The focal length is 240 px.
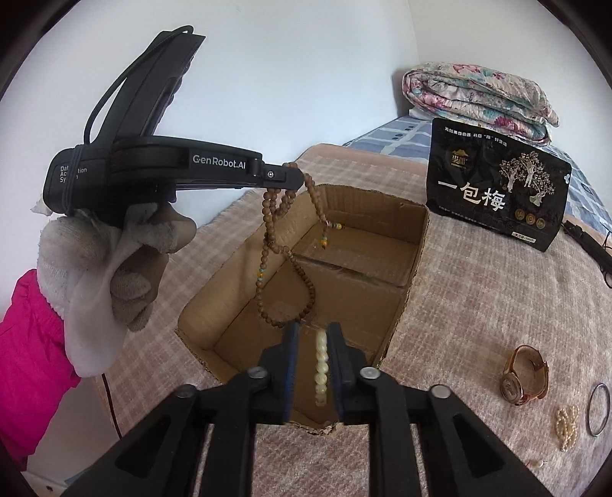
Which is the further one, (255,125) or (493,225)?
(255,125)

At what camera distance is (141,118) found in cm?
7.4

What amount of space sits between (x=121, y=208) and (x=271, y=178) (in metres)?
0.103

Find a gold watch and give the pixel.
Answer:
(524,375)

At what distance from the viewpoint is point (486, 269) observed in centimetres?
23.7

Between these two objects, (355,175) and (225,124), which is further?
(355,175)

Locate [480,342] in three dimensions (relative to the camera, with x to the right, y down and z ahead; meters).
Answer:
(0.173, 0.077, 0.181)

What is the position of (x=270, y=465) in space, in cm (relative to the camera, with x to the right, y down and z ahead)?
(-3.3, 17.3, 14.7)

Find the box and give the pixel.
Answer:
(285,268)

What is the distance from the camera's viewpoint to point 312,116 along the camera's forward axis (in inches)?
21.25

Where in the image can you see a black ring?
(598, 409)

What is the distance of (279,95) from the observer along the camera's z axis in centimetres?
43.5

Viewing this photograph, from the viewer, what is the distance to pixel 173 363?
234 mm

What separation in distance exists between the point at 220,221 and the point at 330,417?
1.218ft

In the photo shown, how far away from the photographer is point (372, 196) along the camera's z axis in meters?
0.282

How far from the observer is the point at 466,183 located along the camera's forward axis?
269 millimetres

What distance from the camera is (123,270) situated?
100 mm

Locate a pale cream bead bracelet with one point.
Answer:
(321, 363)

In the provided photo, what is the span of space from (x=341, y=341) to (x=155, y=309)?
31.8 centimetres

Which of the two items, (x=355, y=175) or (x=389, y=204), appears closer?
(x=389, y=204)

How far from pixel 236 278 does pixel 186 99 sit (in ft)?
1.108
